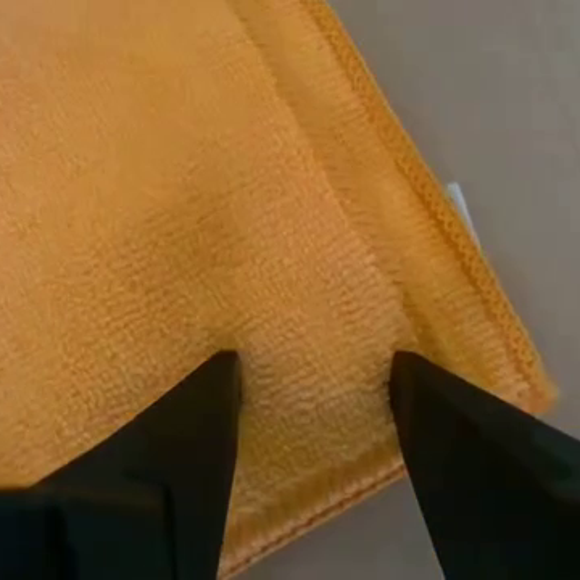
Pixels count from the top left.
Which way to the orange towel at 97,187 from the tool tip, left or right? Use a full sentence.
To grasp the orange towel at 97,187, the jaws have to slide left.
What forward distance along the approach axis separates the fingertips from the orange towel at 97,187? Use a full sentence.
Depth-wise, along the approach, the orange towel at 97,187 lies in front of the fingers by 0.8 inches.
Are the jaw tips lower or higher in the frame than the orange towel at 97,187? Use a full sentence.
The jaw tips are lower in the frame.
